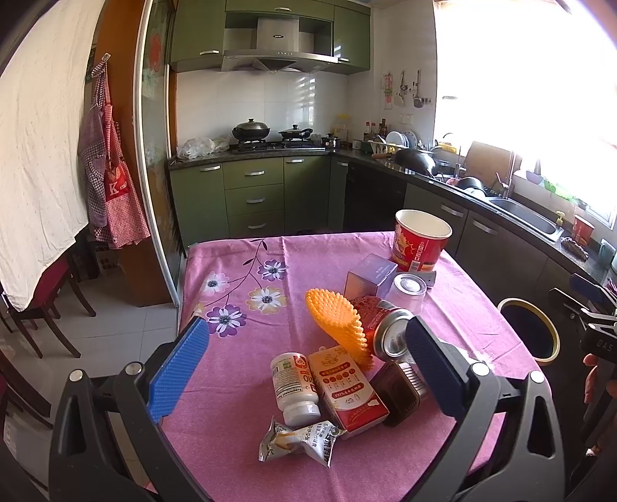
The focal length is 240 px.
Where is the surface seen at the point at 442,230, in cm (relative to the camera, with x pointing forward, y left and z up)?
(44.6, -28.9, 4.7)

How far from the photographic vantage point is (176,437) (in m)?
0.184

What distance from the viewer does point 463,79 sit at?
1.044 m

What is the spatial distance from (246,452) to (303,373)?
0.118 m

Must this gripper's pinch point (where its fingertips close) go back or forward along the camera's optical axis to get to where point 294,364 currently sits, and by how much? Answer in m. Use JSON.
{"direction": "forward", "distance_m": 0.107}

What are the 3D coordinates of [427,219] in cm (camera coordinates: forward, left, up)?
(49.1, -27.7, 7.5)

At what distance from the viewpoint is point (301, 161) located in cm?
178.3

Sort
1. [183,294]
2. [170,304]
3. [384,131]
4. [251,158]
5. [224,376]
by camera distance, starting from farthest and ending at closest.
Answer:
[384,131] > [251,158] > [170,304] > [183,294] > [224,376]

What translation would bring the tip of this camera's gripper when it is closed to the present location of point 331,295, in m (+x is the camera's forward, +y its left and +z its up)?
(0.093, -0.024, -0.006)

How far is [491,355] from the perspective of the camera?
28.1cm

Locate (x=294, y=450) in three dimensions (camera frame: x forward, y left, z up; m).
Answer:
(0.176, 0.013, -0.197)

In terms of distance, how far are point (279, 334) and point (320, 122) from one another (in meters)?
2.343

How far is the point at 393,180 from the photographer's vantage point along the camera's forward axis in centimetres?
122.8

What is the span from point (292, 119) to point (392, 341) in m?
2.302

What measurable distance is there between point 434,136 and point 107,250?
2.722 meters

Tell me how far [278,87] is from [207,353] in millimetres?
2316

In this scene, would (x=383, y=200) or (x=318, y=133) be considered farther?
(x=318, y=133)

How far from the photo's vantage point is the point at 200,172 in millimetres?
1539

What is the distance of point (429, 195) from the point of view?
3.330 feet

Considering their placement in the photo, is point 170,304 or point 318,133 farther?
point 318,133

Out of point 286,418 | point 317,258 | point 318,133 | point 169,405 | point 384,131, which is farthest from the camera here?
point 318,133

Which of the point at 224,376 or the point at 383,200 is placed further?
the point at 383,200

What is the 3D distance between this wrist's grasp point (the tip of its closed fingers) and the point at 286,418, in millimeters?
158

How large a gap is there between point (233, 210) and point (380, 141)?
48.74 inches

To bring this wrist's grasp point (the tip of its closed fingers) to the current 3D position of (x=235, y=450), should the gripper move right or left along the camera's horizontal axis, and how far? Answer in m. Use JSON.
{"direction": "left", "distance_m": 0.079}

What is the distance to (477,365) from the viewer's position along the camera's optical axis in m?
0.062

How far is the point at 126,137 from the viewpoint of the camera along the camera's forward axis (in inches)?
31.32
